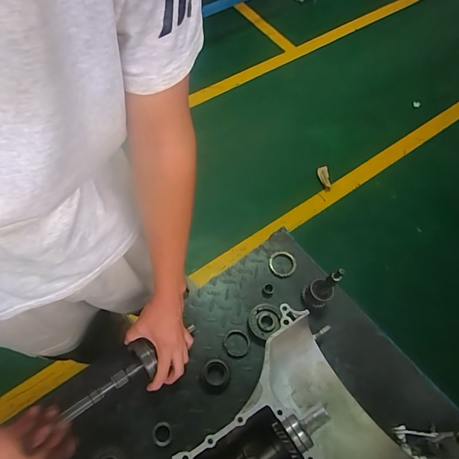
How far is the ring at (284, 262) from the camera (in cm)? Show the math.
Endpoints: (268, 264), (296, 264)
Real span ≈ 6.2 cm
Apparent span = 296 - 268 = 28 px
Focal length ≈ 340 px
Distance from the camera = focal length × real span / apparent span = 340 × 6.2 / 28 = 75.3 cm
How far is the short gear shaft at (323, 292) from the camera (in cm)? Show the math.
Endpoints: (305, 306), (342, 269)
Real span ≈ 9.7 cm
Apparent span = √((342 - 305)² + (306 - 269)²) = 52 px
Distance from the camera = focal length × real span / apparent span = 340 × 9.7 / 52 = 63.4 cm
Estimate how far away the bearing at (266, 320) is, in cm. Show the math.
Endpoints: (265, 303), (265, 341)
Real span ≈ 7.5 cm
Apparent span = 341 - 303 = 38 px
Distance from the camera = focal length × real span / apparent span = 340 × 7.5 / 38 = 67.1 cm
